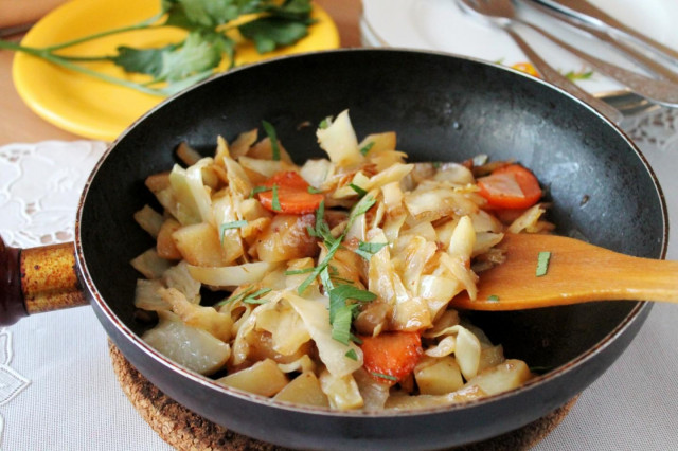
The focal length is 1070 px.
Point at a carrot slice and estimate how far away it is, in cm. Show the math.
Pixel: (511, 187)
Endpoints: (478, 186), (540, 188)
Apparent size = √((540 - 478)² + (188 - 186)²) = 62 px
Real size ≈ 3.0 cm
Depth = focal length · real size / apparent size = 1070 · 3.0 / 62 = 51.8 cm
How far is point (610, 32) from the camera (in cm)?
68.1
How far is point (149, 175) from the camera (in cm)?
50.7
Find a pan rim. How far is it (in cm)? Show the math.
Pixel: (359, 413)
Endpoints: (79, 265), (664, 256)
Apparent size = √((664 - 79)² + (265 - 256)²) = 585 px
Real size ≈ 21.8 cm
Depth = focal length · real size / apparent size = 1070 · 21.8 / 585 = 39.9 cm
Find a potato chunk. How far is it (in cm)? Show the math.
Pixel: (188, 344)
Endpoints: (153, 328), (225, 362)
Apparent size = √((225 - 153)² + (362 - 328)²) = 80 px
Real size ≈ 3.3 cm
Depth = focal length · real size / apparent size = 1070 · 3.3 / 80 = 44.1 cm
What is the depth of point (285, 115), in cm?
55.6
